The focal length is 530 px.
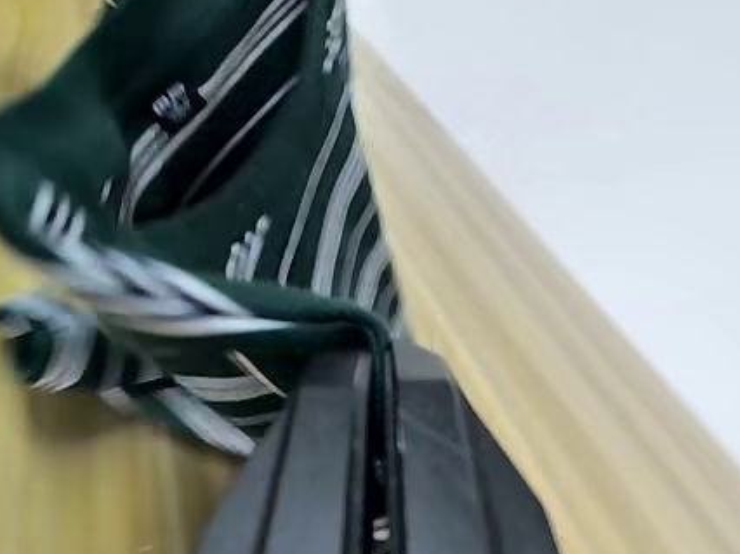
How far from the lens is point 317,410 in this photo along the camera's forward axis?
7.2cm

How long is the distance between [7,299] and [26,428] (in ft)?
0.202

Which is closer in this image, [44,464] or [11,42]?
[44,464]

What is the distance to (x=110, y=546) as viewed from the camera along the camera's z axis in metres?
0.163

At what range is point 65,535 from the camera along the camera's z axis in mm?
157

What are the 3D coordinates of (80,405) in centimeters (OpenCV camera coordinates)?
(-11.1, 4.9, 19.1)

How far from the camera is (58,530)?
15.7cm

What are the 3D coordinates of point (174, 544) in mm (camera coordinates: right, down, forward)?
(-70, 95, 177)

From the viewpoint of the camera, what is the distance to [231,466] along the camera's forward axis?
0.206 metres

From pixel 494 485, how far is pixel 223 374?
0.198 feet

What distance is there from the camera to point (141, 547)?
0.555ft

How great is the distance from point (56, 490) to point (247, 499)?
0.146m

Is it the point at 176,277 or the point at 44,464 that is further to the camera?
the point at 44,464

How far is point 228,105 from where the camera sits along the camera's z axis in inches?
5.61

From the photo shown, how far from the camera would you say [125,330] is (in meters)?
0.091

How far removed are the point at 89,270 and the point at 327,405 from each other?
48mm
